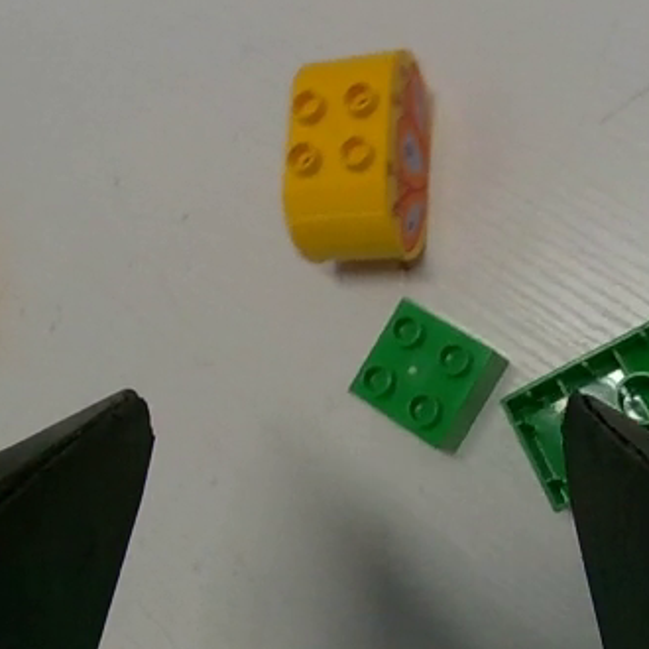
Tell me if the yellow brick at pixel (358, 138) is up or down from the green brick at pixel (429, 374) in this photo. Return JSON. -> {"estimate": "up"}
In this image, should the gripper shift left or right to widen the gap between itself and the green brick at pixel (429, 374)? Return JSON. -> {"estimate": "left"}
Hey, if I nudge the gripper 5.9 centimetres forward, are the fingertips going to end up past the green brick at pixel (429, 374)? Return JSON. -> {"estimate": true}
